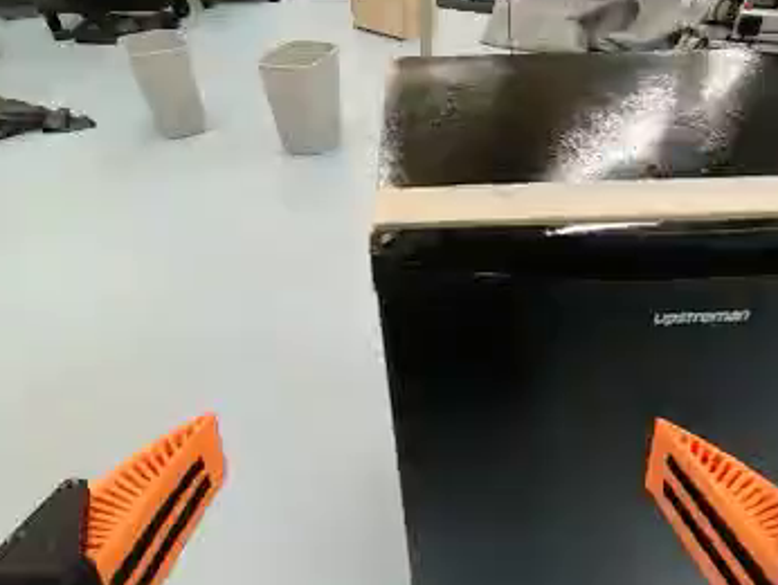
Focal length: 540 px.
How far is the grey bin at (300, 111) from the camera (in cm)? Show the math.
Actual size: about 44.5 cm
Edge pixels: (298, 41), (302, 153)
Size in the image = sqrt((302 - 298)^2 + (153 - 41)^2) = 112 px
Distance = focal length * actual size / size in the image = 540 * 44.5 / 112 = 214.6 cm
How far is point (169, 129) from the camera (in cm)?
239.4
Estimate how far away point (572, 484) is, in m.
0.543
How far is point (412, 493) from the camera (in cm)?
55.2
